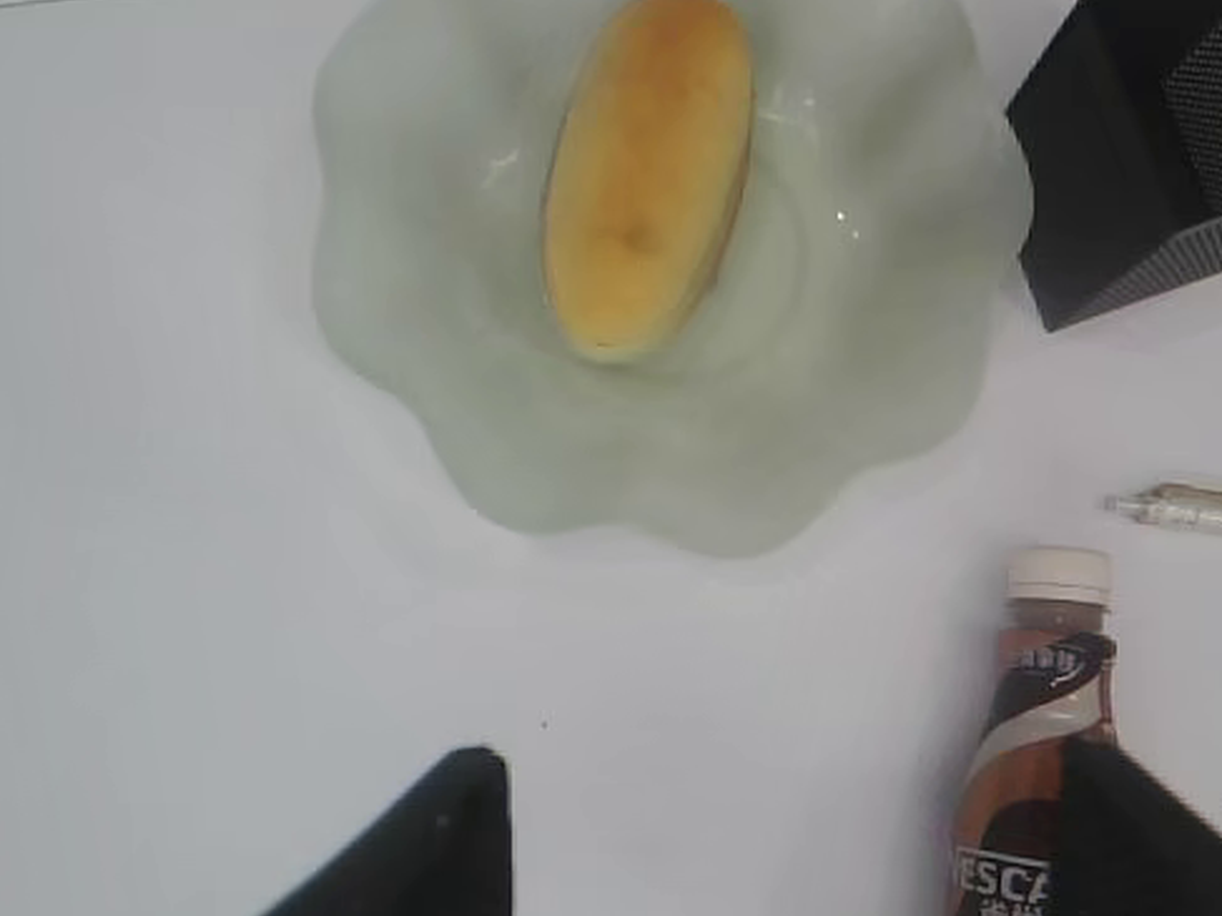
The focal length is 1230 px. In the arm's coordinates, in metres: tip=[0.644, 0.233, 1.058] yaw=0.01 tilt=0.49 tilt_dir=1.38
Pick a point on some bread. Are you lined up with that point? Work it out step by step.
Bread: at (648, 166)
Spot straight below the gripper: (672, 700)
Error right in the image ~ -0.012 m
Error up in the image ~ 0.157 m
Image right, in the arm's axes = (cos(yaw), sin(yaw)) = (cos(0.01), sin(0.01)) = (1.000, 0.010)
Image up, in the arm's axes = (-sin(yaw), cos(yaw)) = (-0.010, 1.000)
Move = error right * image right + error up * image up = -0.012 * (1.000, 0.010) + 0.157 * (-0.010, 1.000) = (-0.014, 0.157) m
Goal = tip + move = (0.644, 0.233) + (-0.014, 0.157) = (0.630, 0.390) m
Distance to move = sqrt((-0.014)**2 + 0.157**2) = 0.158 m
Lined up (within 0.02 m)? 0.158 >= 0.02, so no
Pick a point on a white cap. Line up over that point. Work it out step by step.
White cap: at (1050, 573)
Spot straight below the gripper: (672, 700)
Error right in the image ~ 0.115 m
Error up in the image ~ 0.043 m
Image right, in the arm's axes = (cos(yaw), sin(yaw)) = (cos(0.01), sin(0.01)) = (1.000, 0.010)
Image up, in the arm's axes = (-sin(yaw), cos(yaw)) = (-0.010, 1.000)
Move = error right * image right + error up * image up = 0.115 * (1.000, 0.010) + 0.043 * (-0.010, 1.000) = (0.115, 0.044) m
Goal = tip + move = (0.644, 0.233) + (0.115, 0.044) = (0.759, 0.277) m
Distance to move = sqrt(0.115**2 + 0.044**2) = 0.123 m
Lined up to begin with (within 0.02 m)? 0.123 >= 0.02, so no
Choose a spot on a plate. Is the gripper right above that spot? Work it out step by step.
Plate: at (834, 355)
Spot straight below the gripper: (672, 700)
Error right in the image ~ 0.052 m
Error up in the image ~ 0.117 m
Image right, in the arm's axes = (cos(yaw), sin(yaw)) = (cos(0.01), sin(0.01)) = (1.000, 0.010)
Image up, in the arm's axes = (-sin(yaw), cos(yaw)) = (-0.010, 1.000)
Move = error right * image right + error up * image up = 0.052 * (1.000, 0.010) + 0.117 * (-0.010, 1.000) = (0.051, 0.118) m
Goal = tip + move = (0.644, 0.233) + (0.051, 0.118) = (0.695, 0.351) m
Distance to move = sqrt(0.051**2 + 0.118**2) = 0.129 m
Lined up (within 0.02 m)? 0.129 >= 0.02, so no
